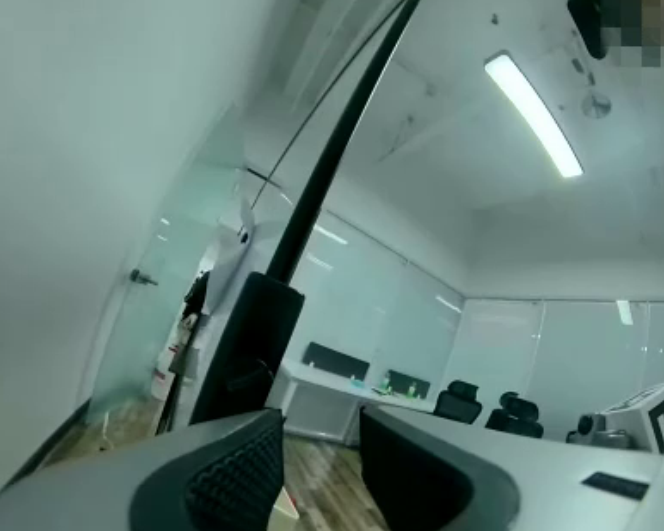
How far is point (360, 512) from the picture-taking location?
1.360 m

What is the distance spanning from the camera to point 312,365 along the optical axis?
2.471 metres

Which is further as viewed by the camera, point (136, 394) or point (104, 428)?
point (136, 394)

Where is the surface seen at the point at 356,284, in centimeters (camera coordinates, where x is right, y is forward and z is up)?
(26.8, 276.8, -20.1)

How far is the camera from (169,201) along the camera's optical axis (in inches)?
55.76

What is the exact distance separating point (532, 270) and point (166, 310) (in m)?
3.872

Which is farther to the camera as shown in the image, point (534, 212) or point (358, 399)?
point (534, 212)

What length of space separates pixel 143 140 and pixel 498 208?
4.045 m

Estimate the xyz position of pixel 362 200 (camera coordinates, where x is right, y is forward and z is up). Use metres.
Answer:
(0.336, 2.859, 0.729)

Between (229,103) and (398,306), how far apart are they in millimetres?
2590

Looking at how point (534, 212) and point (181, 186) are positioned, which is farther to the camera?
point (534, 212)

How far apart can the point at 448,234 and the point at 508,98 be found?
1800mm

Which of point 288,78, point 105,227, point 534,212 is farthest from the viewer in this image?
point 534,212

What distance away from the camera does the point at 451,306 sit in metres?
3.307

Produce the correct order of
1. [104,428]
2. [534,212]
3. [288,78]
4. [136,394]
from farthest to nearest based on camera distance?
[534,212] → [288,78] → [136,394] → [104,428]

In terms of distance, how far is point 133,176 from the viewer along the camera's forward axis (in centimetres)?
94.9

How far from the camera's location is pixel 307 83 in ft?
7.186

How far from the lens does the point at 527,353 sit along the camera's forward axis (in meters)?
2.429

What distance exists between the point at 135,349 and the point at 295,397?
1.505 meters

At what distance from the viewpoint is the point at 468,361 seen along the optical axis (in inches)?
117.42

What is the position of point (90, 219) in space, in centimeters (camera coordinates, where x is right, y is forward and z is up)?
(-90.3, 75.4, 19.4)

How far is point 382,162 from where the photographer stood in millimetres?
3009

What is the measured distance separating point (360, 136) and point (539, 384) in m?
3.373
